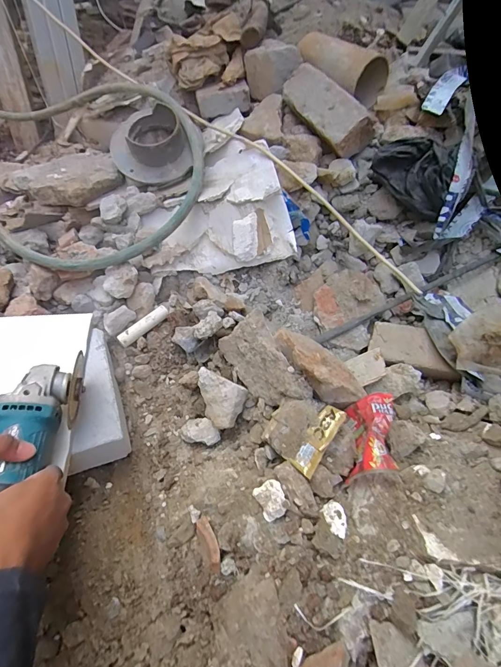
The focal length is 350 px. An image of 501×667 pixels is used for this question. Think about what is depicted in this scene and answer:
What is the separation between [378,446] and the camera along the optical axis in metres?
0.388

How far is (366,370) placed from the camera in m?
0.530

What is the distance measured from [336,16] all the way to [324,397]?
0.956 m

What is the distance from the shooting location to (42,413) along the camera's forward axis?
1.292 feet

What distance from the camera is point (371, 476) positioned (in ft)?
1.314

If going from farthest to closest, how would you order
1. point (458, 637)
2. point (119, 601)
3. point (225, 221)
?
1. point (225, 221)
2. point (119, 601)
3. point (458, 637)

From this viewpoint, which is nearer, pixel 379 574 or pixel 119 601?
pixel 379 574

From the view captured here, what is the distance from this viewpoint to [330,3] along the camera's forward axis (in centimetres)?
87.6

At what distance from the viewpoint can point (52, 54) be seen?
0.965 m

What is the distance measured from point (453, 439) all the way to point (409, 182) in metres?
0.415

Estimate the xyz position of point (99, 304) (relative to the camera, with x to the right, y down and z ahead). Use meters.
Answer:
(-0.255, -0.049, 0.598)

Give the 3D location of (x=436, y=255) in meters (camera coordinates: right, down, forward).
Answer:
(0.331, -0.139, 0.629)

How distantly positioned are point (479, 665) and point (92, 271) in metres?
0.662

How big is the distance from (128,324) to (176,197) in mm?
252

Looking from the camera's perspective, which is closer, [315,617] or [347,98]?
[315,617]

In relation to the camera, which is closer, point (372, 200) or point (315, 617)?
point (315, 617)

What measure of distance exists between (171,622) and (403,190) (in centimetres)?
70.2

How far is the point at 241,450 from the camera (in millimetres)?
495

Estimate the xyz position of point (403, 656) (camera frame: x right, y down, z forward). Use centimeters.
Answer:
(14.0, 29.6, 32.4)

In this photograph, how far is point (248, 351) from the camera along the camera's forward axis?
527mm

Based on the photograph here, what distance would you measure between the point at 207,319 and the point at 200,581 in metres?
0.346

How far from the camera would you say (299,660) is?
0.339 metres

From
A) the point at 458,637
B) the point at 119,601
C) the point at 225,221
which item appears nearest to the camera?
the point at 458,637
